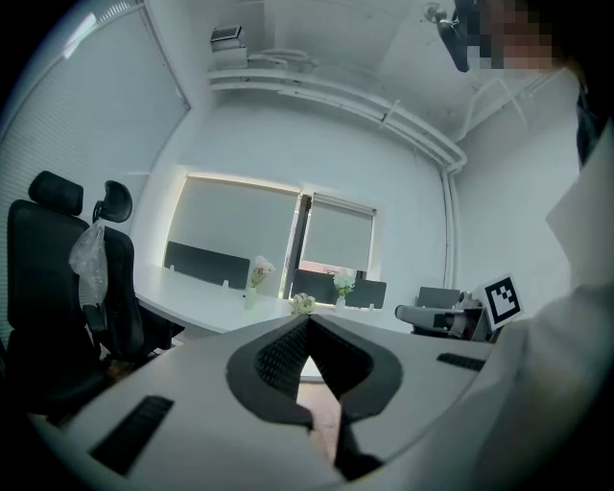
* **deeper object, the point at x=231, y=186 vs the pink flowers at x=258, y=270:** point at x=231, y=186
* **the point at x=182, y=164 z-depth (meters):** 1.09
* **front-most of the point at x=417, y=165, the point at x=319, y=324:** point at x=319, y=324
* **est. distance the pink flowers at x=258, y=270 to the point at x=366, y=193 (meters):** 1.20
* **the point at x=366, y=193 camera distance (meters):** 1.30
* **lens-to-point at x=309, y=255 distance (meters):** 1.33
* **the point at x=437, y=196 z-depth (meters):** 1.49
